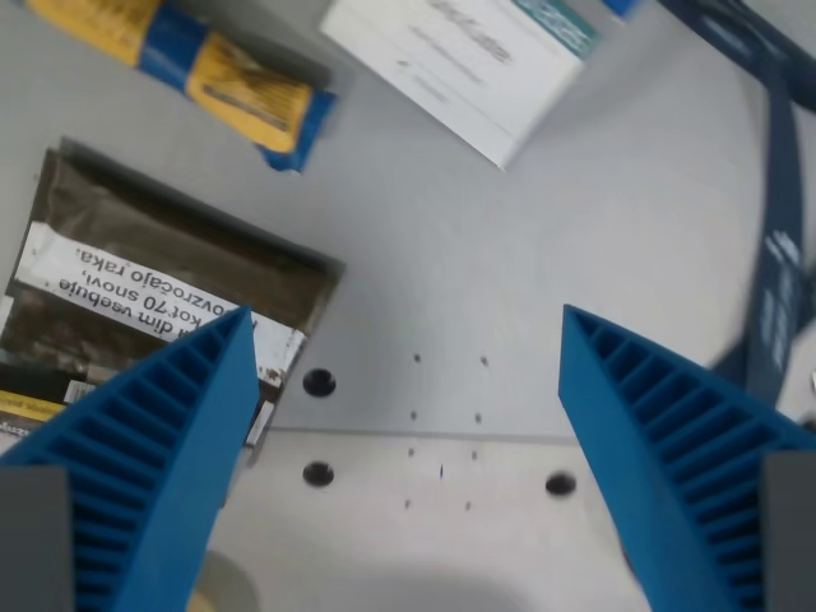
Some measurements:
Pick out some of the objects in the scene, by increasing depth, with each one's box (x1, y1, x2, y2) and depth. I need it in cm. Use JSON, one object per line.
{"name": "yellow blue tube", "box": [26, 0, 334, 171], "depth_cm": 32.8}
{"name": "white cardboard box", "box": [321, 0, 598, 168], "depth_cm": 35.0}
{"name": "dark blue lanyard", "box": [660, 0, 816, 405], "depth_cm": 40.2}

